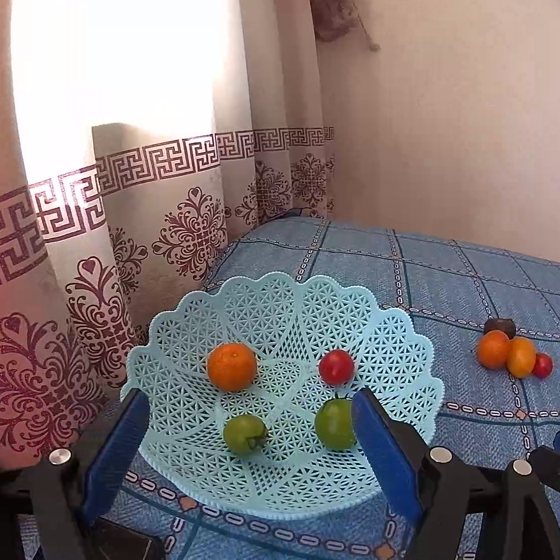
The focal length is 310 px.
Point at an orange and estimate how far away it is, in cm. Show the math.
Pixel: (232, 362)
Opposite edges: (206, 367), (257, 367)
Span in the image = 257 − 206 = 51 px
Actual span ≈ 3.8 cm
Distance = focal length × actual span ÷ span in the image = 310 × 3.8 ÷ 51 = 23.1 cm
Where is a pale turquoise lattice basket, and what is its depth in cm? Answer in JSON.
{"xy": [289, 321], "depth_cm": 28.4}
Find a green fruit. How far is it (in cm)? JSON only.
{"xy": [333, 419], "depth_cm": 18.2}
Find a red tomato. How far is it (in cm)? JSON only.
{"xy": [336, 367], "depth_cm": 23.0}
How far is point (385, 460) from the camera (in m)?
0.08
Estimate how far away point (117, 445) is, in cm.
8.2
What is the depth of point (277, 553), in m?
0.14
